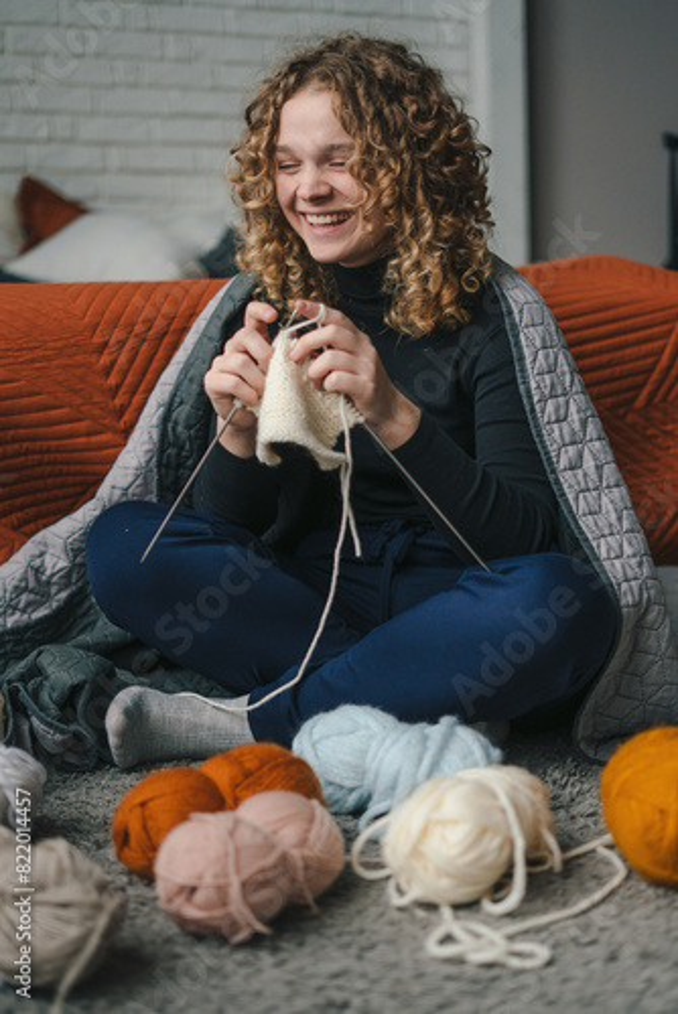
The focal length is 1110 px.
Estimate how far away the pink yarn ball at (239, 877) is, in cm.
77.4
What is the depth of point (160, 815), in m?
0.873
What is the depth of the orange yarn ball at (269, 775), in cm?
90.6
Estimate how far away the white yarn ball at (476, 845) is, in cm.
82.1
